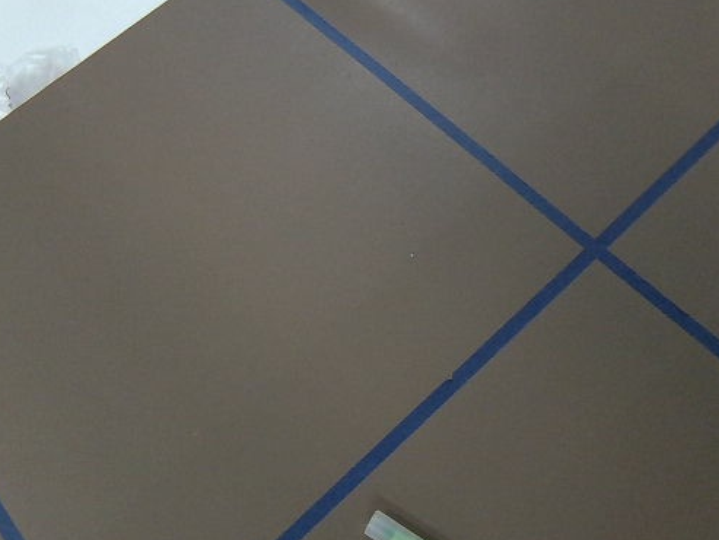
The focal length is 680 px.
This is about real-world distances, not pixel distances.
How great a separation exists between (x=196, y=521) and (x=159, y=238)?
200 mm

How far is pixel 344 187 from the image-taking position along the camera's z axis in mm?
497

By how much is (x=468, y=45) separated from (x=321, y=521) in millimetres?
370

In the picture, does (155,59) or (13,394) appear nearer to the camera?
(13,394)

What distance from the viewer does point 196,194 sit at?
504 mm

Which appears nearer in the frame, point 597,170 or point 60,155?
point 597,170

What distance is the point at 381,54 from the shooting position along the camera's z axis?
0.542 m

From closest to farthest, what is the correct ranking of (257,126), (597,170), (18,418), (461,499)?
(461,499), (18,418), (597,170), (257,126)

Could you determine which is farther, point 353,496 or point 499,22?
point 499,22

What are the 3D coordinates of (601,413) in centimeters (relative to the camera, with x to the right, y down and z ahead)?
(15.0, 8.9, 42.3)

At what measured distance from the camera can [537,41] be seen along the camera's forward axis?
0.535 meters

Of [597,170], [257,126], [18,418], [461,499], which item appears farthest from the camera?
[257,126]

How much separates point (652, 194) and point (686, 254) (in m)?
0.048

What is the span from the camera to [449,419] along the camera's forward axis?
0.427 metres

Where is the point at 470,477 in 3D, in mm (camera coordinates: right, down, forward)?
(67, 127, 413)

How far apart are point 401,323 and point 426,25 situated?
252 mm

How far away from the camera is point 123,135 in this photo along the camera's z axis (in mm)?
530

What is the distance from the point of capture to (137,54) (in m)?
0.560

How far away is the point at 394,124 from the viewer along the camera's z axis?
515 millimetres

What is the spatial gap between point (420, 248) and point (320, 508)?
185 mm

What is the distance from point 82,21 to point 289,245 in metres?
0.422

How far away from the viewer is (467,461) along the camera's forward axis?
1.368 feet

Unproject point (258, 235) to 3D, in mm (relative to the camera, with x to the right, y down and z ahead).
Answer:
(-73, -25, 487)
